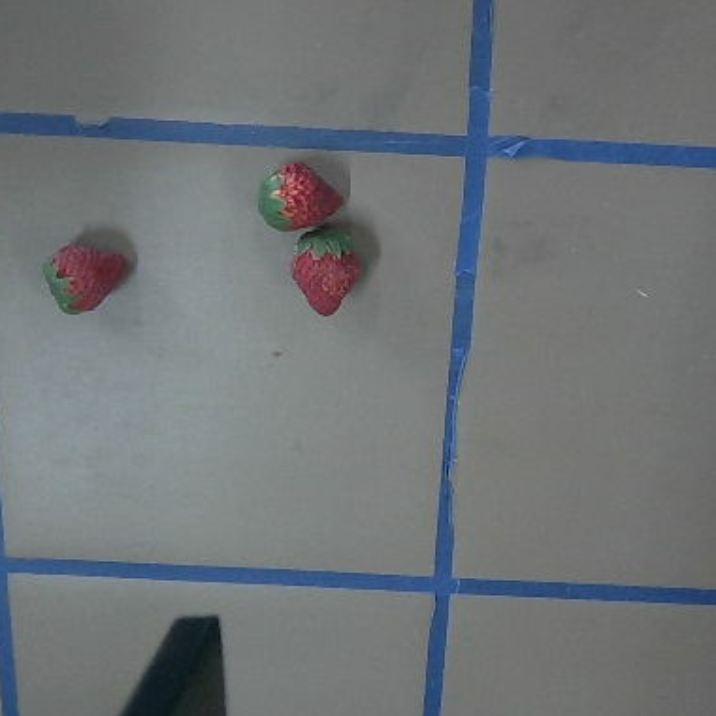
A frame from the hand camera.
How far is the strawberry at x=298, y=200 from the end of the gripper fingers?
About 26.6 centimetres straight-line.
